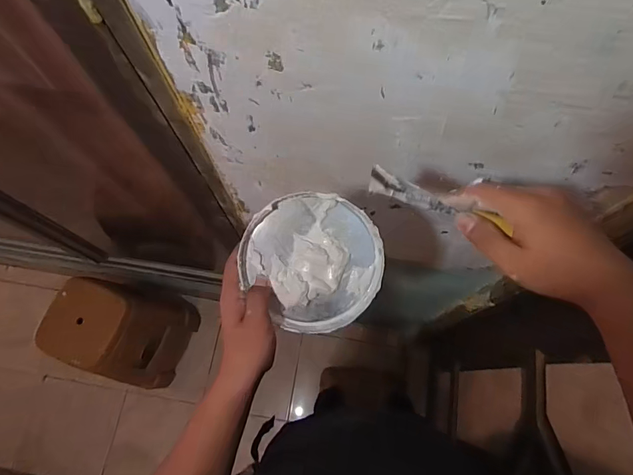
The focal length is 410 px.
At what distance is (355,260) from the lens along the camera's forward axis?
44.4 centimetres

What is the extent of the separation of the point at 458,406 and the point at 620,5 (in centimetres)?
128.4

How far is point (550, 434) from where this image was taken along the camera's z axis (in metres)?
0.787

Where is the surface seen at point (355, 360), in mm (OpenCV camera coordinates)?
(166, 526, 1730)

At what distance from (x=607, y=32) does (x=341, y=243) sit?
0.938 ft

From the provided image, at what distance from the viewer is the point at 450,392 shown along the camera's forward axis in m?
1.415

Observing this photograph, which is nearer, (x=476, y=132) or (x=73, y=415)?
(x=476, y=132)

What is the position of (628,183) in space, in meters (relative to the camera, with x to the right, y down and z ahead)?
(0.362, -0.062, 0.470)

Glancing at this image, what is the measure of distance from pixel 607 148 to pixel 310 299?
35.8 centimetres

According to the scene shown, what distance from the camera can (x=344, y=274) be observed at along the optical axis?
446 millimetres

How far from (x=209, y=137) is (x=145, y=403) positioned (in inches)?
65.27

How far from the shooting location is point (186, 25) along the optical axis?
378 millimetres

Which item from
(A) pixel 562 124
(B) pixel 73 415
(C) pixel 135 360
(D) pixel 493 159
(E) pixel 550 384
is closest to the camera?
(A) pixel 562 124

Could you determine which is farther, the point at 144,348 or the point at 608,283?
the point at 144,348

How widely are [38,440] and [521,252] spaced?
82.68 inches

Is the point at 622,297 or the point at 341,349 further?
the point at 341,349

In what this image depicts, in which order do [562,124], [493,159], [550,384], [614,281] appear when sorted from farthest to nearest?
1. [550,384]
2. [493,159]
3. [562,124]
4. [614,281]

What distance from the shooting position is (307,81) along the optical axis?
422 mm

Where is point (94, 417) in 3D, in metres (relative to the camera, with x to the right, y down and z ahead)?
(-0.968, 0.785, 1.773)

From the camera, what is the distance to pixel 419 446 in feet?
4.504

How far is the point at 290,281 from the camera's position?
43.6 centimetres

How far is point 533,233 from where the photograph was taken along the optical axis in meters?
0.313

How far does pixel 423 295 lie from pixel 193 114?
1.151 m
